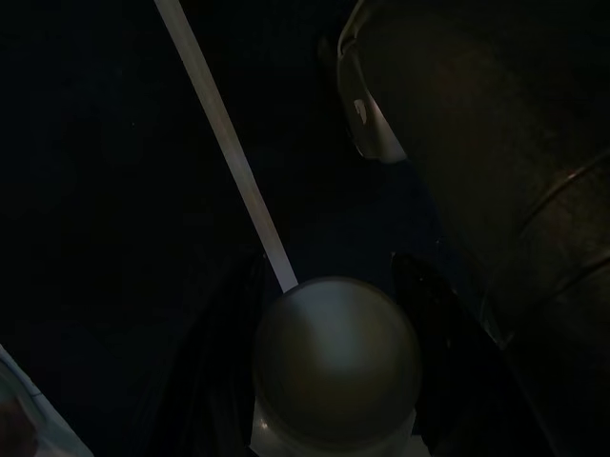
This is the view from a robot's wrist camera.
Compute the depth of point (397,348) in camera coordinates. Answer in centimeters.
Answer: That's 8.0 cm.
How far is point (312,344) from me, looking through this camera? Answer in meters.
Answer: Somewhere near 0.081 m.
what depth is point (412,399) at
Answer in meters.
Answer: Close to 0.078 m.
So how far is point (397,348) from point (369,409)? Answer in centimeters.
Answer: ~1.3 cm
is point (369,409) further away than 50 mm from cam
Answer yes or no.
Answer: yes
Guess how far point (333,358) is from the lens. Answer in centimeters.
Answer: Its depth is about 7.9 cm.
